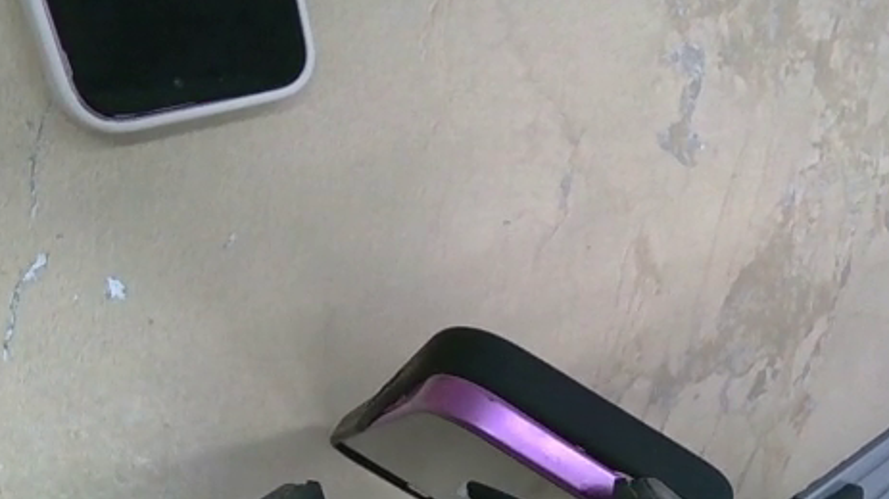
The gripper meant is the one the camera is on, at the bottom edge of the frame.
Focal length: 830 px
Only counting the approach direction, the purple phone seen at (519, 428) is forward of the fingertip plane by 1.1 centimeters.
